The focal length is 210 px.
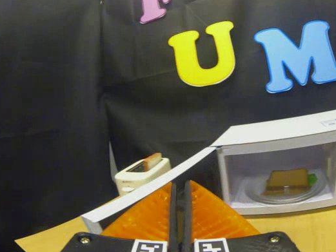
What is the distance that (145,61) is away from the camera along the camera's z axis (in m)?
1.029

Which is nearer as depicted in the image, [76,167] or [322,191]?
[322,191]

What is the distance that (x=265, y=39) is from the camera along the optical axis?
28.51 inches

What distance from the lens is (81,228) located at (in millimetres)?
544

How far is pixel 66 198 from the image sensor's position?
90.3cm

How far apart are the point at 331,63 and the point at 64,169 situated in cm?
128.2

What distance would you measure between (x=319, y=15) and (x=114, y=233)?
3.230 ft

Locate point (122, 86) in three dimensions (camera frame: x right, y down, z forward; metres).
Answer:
(-0.254, -0.242, 1.120)

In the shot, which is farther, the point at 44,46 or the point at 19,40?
the point at 44,46

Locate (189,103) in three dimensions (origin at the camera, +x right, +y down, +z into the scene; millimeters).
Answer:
(96, -116, 947)

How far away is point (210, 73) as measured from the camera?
2.875 feet

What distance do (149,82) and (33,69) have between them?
586 millimetres

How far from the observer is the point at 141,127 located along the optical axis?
1.091 m

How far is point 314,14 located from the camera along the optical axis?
1.934 ft

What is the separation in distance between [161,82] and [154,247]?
0.974 meters

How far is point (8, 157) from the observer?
69.8cm

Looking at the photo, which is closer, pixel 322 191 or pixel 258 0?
pixel 322 191

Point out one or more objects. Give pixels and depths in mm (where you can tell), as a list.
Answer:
- microwave door (151, 187)
- white microwave (312, 157): 552 mm
- food (287, 179): 495 mm
